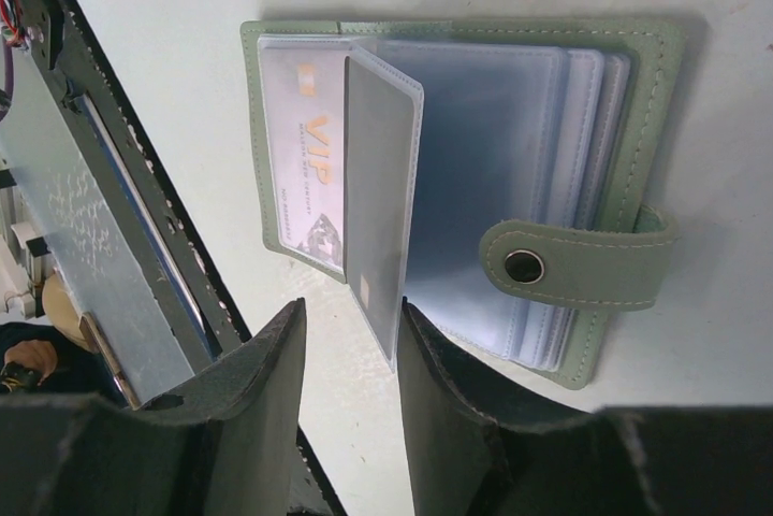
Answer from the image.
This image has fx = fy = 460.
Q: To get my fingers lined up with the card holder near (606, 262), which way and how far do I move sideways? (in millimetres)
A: right by 59
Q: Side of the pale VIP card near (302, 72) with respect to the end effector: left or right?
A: left
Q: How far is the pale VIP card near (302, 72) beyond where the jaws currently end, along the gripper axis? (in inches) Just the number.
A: 3.2
